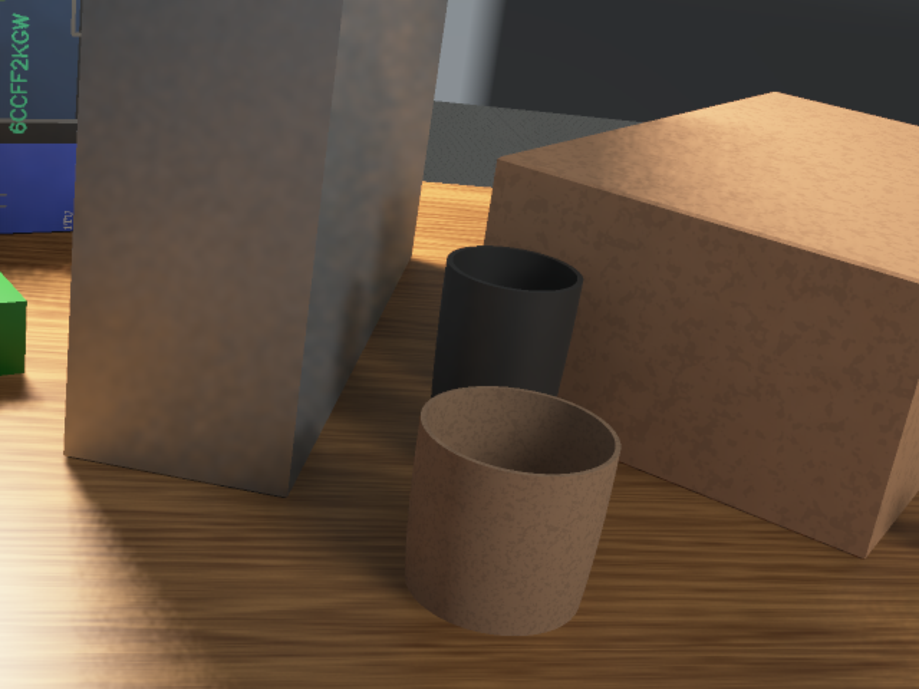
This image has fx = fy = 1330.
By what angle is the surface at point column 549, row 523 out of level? 89 degrees
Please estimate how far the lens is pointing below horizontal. 21 degrees
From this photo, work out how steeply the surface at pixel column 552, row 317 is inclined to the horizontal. 89 degrees
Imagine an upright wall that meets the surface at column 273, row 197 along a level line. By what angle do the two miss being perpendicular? 90 degrees
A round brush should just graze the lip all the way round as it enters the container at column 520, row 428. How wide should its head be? 1.6 inches
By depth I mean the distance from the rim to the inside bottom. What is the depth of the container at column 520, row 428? 1.2 inches
